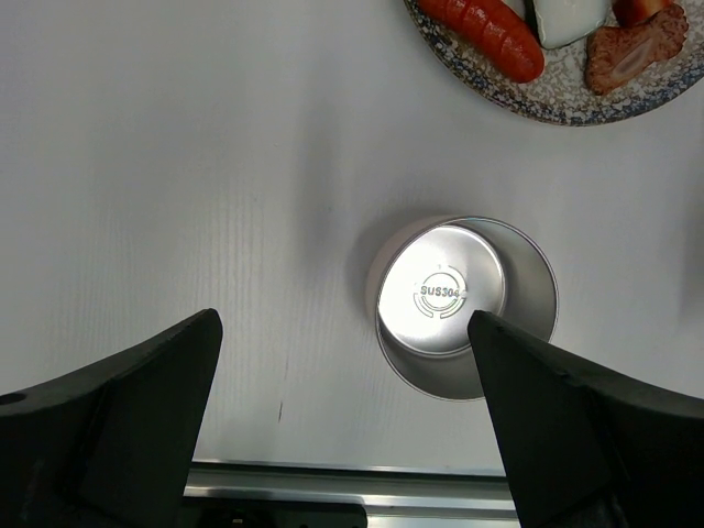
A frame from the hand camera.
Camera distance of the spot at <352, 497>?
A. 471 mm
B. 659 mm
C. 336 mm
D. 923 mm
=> C
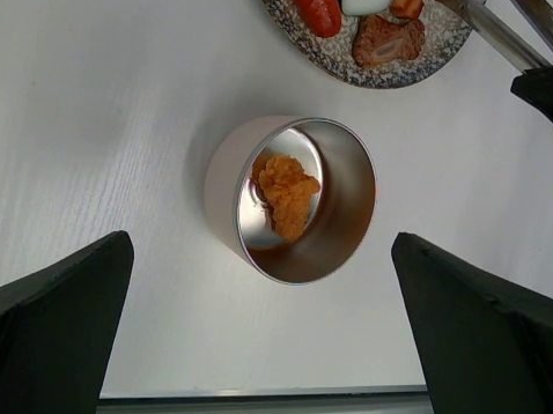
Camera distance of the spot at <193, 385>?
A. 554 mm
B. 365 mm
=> B
